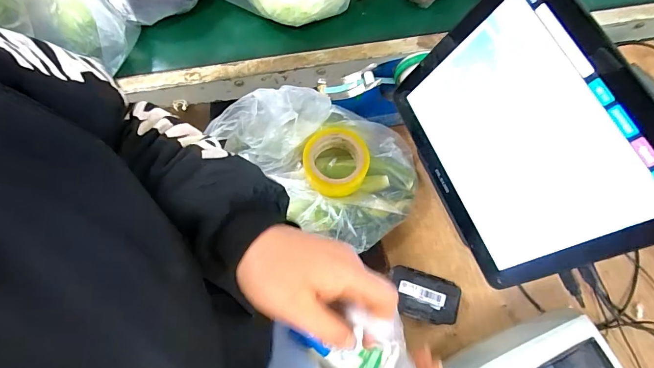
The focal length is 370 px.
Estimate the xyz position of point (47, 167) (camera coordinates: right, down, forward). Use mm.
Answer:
(-162, -10, 215)

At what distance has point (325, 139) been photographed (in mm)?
631

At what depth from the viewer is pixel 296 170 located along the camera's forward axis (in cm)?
66.7

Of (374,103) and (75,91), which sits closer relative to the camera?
(75,91)

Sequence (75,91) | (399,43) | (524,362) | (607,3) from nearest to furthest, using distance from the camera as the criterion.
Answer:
(75,91) → (524,362) → (399,43) → (607,3)

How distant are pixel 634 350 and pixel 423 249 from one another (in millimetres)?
373

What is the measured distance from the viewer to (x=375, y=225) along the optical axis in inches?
25.17

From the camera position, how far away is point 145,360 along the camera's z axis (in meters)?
0.22

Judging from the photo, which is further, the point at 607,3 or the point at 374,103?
the point at 607,3

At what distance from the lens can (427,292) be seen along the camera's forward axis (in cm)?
63.4

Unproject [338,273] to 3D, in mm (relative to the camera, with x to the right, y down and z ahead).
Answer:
(9, 67, 279)

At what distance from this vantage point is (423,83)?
1.915ft

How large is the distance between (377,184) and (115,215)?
1.556 feet

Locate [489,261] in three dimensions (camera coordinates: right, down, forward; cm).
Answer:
(23.4, 11.1, 53.9)

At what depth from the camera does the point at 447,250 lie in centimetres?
67.3

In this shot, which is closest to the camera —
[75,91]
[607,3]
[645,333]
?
[75,91]

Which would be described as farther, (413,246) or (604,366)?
(413,246)

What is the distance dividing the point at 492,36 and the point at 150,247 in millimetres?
488

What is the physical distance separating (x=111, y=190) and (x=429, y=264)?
552 mm

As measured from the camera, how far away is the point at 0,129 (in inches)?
8.00

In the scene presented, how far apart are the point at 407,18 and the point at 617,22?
483 mm

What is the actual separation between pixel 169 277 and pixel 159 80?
2.060 feet

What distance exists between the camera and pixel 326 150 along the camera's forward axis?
2.188 ft
